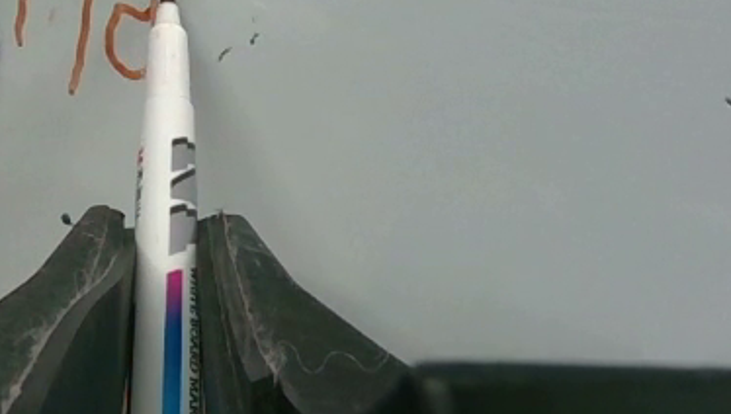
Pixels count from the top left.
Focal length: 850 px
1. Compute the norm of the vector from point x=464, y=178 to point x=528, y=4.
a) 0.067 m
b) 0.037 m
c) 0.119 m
b)
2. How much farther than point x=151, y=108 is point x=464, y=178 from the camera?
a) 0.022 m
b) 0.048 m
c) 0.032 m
c)
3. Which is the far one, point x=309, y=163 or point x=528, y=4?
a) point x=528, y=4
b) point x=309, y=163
b)
